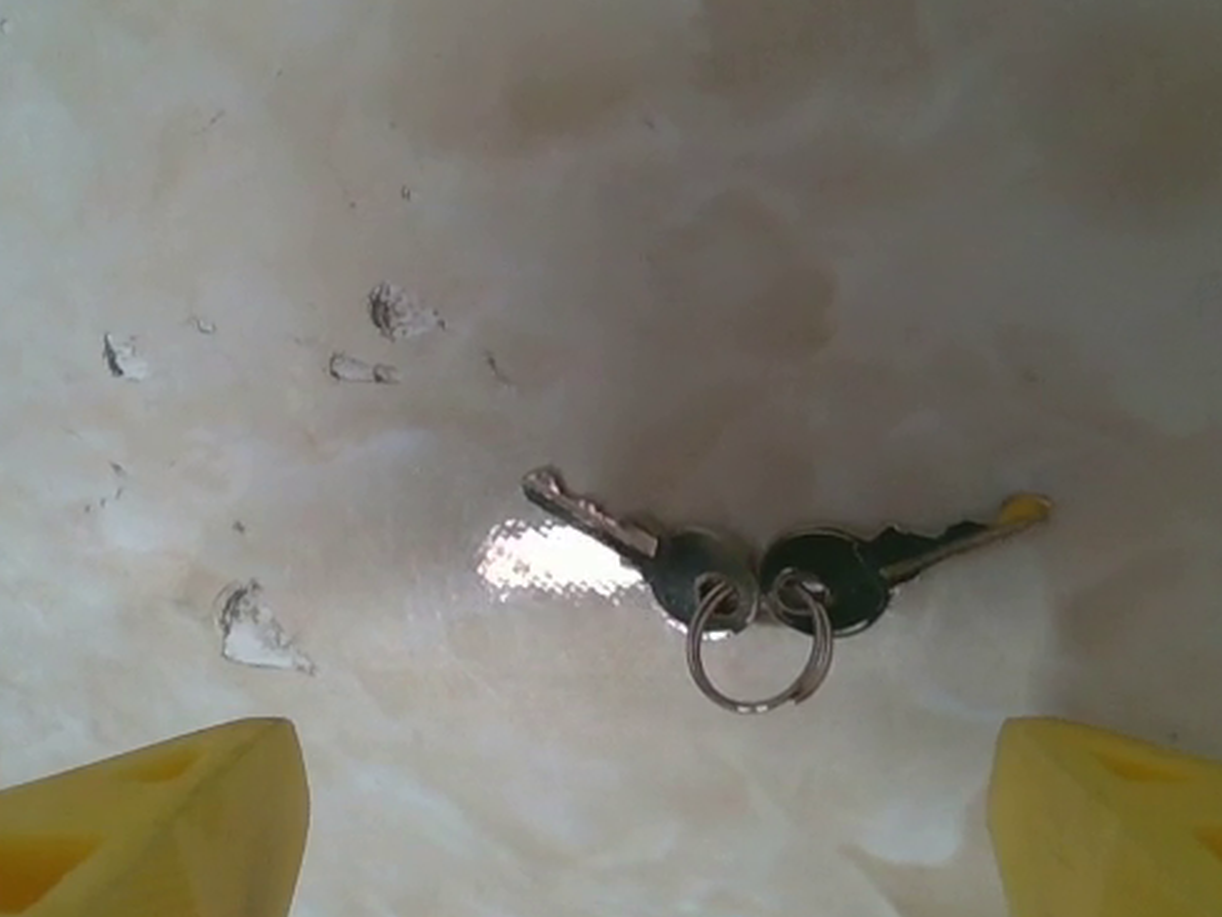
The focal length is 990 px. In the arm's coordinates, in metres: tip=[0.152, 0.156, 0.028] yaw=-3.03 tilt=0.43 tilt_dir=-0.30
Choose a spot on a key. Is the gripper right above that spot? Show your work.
Key: at (683, 560)
Where the gripper would land: (718, 658)
Error right in the image ≈ -0.005 m
Error up in the image ≈ 0.012 m
Image right, in the arm's axes = (cos(yaw), sin(yaw)) = (cos(-3.03), sin(-3.03)) = (-0.994, -0.111)
Image up, in the arm's axes = (-sin(yaw), cos(yaw)) = (0.111, -0.994)
Move = error right × image right + error up × image up = -0.005 × (-0.994, -0.111) + 0.012 × (0.111, -0.994) = (0.006, -0.011) m
Goal = tip + move = (0.152, 0.156) + (0.006, -0.011) = (0.158, 0.145) m
Length of the move = √(0.006² + (-0.011)²) = 0.013 m
Lined up (within 0.02 m)? 0.013 < 0.02, so yes
